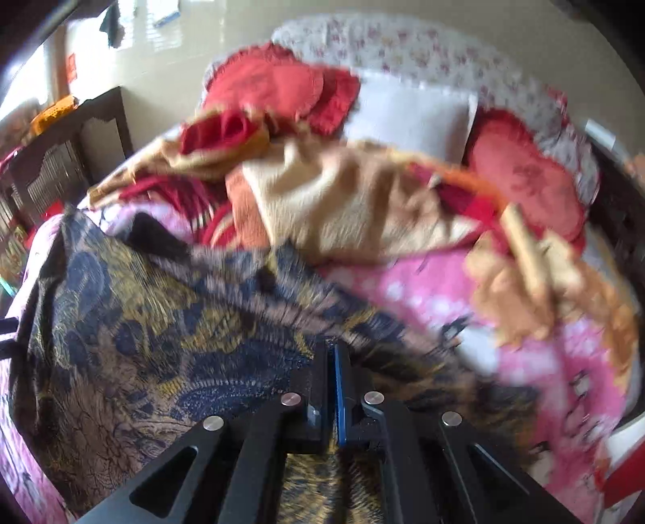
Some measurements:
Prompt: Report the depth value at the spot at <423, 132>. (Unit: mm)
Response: about 418 mm

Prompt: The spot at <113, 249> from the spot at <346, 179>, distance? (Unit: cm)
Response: about 19.2 cm

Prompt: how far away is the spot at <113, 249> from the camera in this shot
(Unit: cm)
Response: about 14.0 cm

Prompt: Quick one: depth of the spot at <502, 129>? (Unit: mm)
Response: about 420 mm

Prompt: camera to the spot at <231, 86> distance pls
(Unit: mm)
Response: about 440 mm

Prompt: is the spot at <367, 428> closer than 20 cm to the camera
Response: yes

